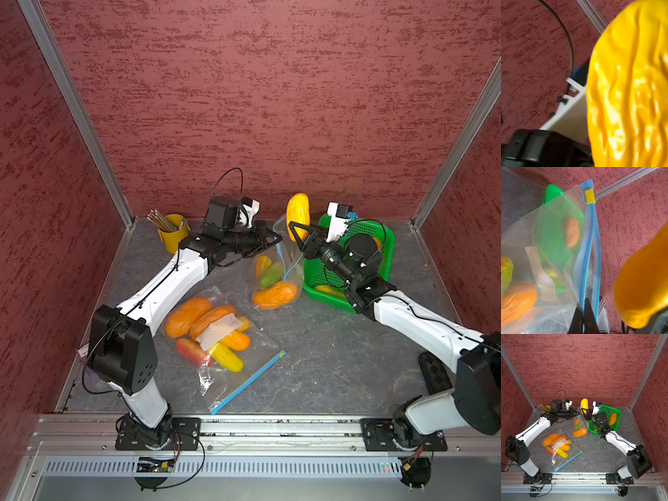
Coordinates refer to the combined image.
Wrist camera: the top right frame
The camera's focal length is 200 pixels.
Range to the mango at (x=647, y=112)?
a) 5.2 inches b) 2.7 inches c) 1.4 inches
b) 2.7 inches
Check whether the distance from the camera to the surface at (x=562, y=57) is below 10 inches.
a) Yes b) No
b) No
farther from camera: the surface at (x=506, y=18) than the surface at (x=596, y=69)?
a) No b) Yes
b) Yes
At what distance from the camera does the surface at (x=626, y=161) appear?
a) 1.4 inches b) 5.8 inches c) 0.7 inches d) 2.8 inches
d) 2.8 inches
Estimate the distance from the camera to the surface at (x=657, y=76).
a) 4.1 inches b) 1.7 inches c) 2.7 inches
c) 2.7 inches
Distance of the surface at (x=588, y=160) from the lens?
a) 14.7 inches b) 6.6 inches c) 9.8 inches d) 21.8 inches
b) 6.6 inches
